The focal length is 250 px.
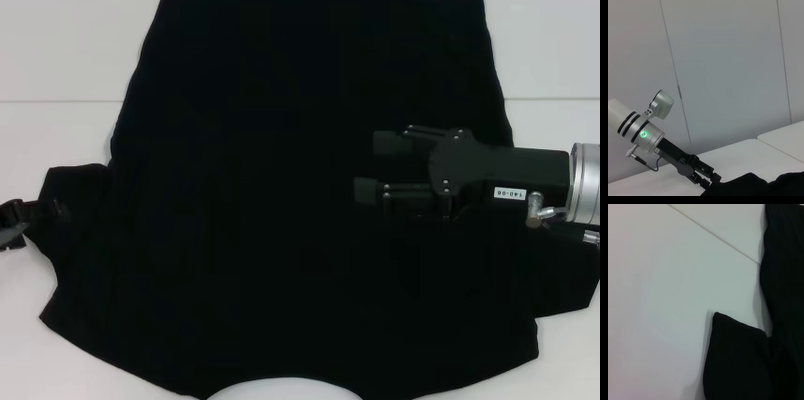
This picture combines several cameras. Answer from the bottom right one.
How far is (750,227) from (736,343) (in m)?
0.226

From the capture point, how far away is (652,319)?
0.215m

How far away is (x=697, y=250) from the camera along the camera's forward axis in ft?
0.987

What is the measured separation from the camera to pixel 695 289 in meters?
0.264

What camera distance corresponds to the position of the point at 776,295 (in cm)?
34.3

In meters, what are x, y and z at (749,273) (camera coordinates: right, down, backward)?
(0.060, -0.039, -0.341)

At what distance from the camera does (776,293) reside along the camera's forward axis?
13.57 inches

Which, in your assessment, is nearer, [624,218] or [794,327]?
[624,218]

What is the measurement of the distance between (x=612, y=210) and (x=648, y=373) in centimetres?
16.9

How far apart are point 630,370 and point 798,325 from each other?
0.767 ft

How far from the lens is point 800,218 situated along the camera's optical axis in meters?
0.546

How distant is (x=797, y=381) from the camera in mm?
267

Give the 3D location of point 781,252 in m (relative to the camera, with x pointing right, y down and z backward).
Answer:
(0.123, -0.082, -0.413)

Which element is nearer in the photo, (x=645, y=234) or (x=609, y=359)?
(x=609, y=359)

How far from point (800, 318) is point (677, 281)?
189 mm

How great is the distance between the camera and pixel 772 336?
294 millimetres

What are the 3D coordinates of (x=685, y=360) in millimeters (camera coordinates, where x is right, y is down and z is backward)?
(-18, 51, -216)

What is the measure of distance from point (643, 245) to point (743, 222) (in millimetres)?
209

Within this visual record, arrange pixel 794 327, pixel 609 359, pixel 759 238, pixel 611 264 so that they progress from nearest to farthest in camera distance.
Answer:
1. pixel 609 359
2. pixel 611 264
3. pixel 794 327
4. pixel 759 238

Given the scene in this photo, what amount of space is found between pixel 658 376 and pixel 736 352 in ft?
0.285

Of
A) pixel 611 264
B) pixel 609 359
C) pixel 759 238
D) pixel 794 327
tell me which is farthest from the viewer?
pixel 759 238

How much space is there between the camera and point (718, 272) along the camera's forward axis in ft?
0.991
